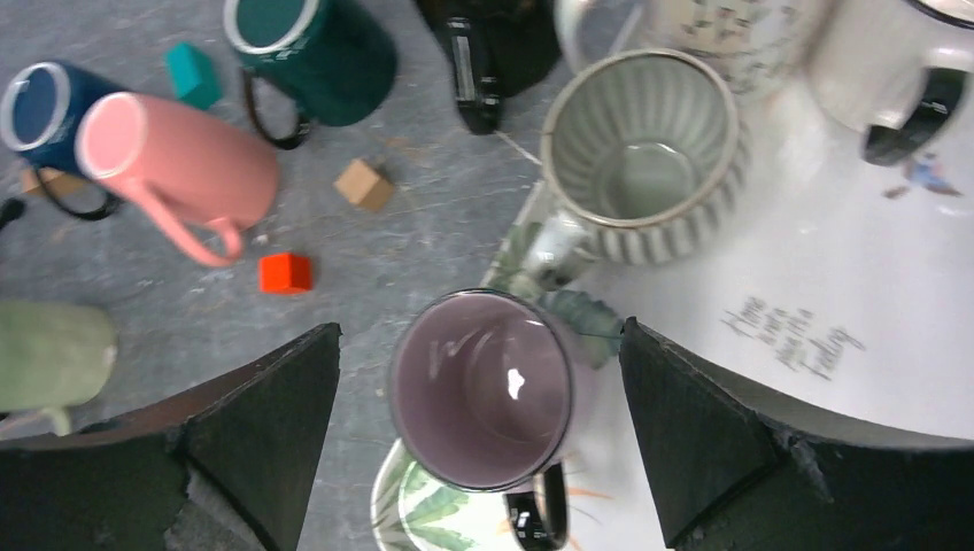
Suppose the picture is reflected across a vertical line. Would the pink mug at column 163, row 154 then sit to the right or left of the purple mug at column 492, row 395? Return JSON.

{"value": "right"}

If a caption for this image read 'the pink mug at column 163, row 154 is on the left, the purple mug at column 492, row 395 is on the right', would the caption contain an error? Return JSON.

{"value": "no"}

